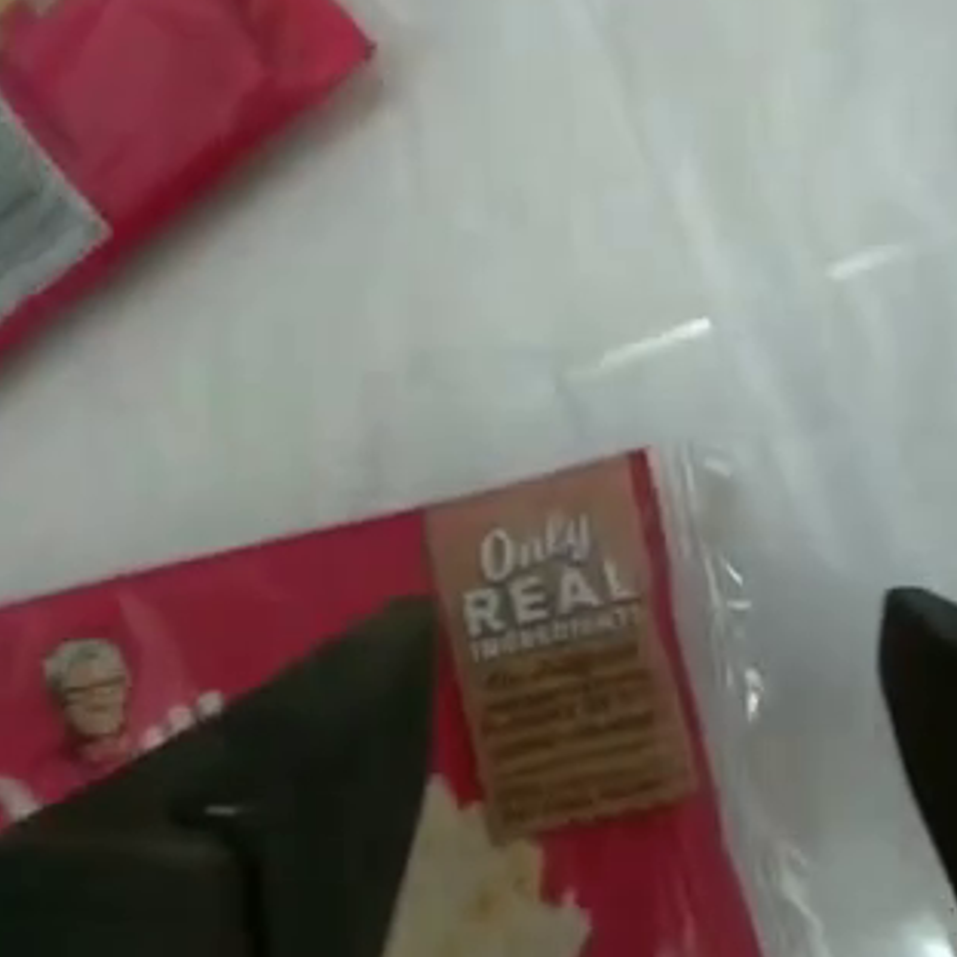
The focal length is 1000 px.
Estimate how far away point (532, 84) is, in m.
0.143
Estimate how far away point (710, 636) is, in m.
0.134
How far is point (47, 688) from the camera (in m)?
0.125
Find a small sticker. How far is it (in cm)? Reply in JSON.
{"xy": [544, 578], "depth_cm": 12.2}
